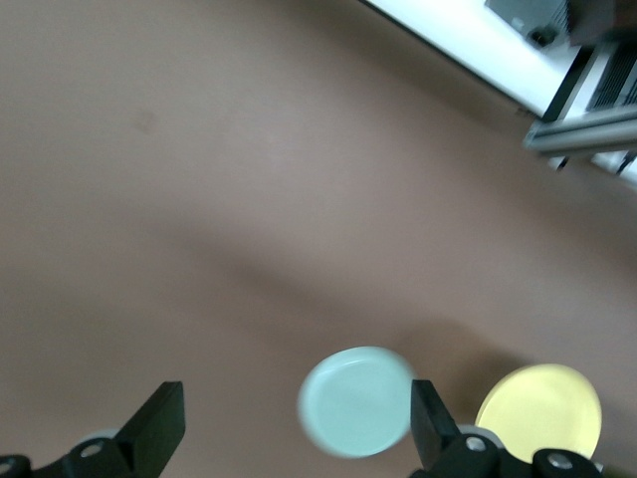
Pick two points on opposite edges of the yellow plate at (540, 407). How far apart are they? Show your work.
Real size ≈ 19.9 cm
Opposite edges: (477, 418), (600, 408)
Apparent size = √((600 − 477)² + (418 − 408)²) = 123 px
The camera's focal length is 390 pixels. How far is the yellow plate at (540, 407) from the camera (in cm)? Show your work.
Depth = focal length × real size ÷ apparent size = 390 × 19.9 ÷ 123 = 63.1 cm
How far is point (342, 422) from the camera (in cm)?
59.2
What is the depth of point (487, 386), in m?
0.630
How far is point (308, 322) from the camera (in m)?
0.577
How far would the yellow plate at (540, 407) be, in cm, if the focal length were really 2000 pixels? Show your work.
Depth = focal length × real size ÷ apparent size = 2000 × 19.9 ÷ 123 = 323.6 cm
